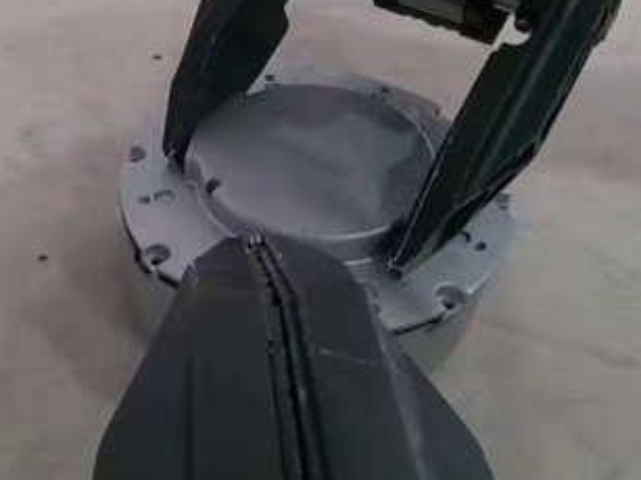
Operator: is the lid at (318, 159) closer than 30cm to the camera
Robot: Yes
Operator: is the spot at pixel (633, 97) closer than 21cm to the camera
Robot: No
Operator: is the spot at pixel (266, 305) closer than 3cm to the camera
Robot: No
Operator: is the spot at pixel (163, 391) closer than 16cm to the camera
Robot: Yes
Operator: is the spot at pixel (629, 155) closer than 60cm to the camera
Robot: Yes
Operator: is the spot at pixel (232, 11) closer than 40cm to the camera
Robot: Yes
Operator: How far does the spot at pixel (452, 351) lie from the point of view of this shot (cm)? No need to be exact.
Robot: 19cm
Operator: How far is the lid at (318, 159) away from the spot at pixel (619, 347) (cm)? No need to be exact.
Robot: 8cm
